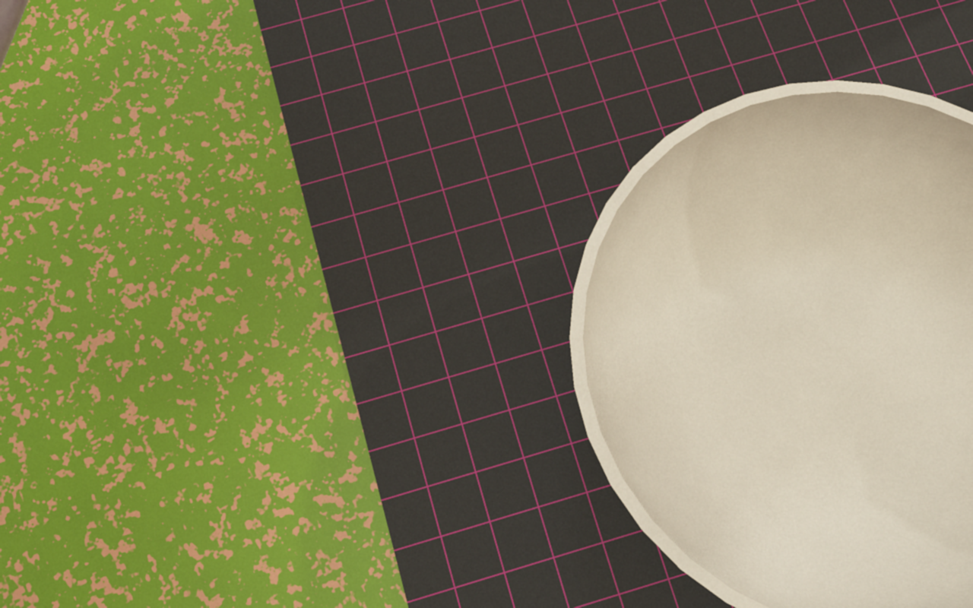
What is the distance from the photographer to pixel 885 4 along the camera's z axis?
0.858ft

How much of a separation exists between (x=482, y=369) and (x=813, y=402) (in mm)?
87

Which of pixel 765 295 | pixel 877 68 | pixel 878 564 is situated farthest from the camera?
pixel 877 68

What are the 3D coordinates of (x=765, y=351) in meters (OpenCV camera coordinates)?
(0.073, 0.013, 0.232)

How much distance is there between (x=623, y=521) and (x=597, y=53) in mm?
134

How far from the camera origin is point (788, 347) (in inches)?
9.13

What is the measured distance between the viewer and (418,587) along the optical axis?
223 mm

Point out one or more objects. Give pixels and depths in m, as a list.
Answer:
- bowl [792,347]: 0.232 m

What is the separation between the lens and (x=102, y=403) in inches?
9.35

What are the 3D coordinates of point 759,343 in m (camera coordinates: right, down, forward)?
(0.072, 0.010, 0.232)

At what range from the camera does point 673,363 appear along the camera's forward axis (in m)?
0.231

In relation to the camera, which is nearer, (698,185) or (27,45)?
(698,185)

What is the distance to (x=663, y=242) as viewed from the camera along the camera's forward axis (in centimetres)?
23.0

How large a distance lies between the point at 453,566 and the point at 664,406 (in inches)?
2.66

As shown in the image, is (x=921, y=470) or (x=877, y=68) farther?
(x=877, y=68)

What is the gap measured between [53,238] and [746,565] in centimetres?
20.5

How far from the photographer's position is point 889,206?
233 millimetres

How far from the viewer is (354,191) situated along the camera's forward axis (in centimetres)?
25.1
